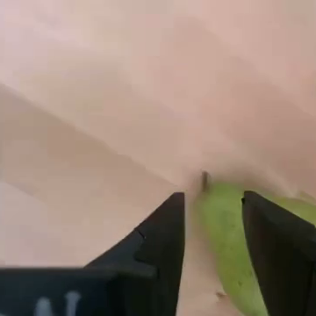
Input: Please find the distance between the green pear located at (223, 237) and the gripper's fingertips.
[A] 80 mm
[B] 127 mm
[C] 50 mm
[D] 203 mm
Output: A
